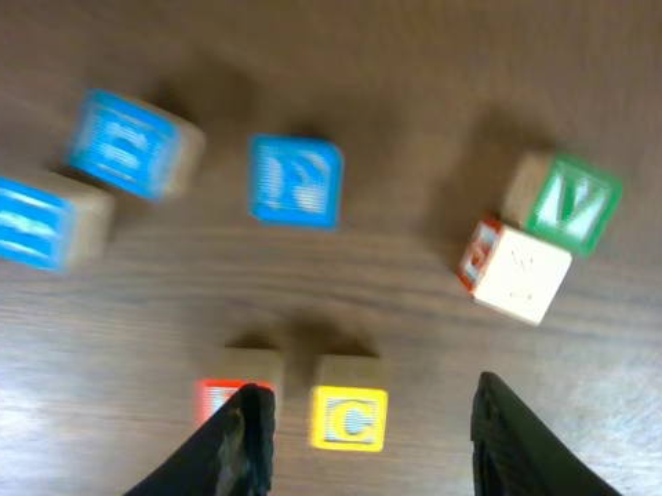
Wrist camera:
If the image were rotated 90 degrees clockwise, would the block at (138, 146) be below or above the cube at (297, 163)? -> above
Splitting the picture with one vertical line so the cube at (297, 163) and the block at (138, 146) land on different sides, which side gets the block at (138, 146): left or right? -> left
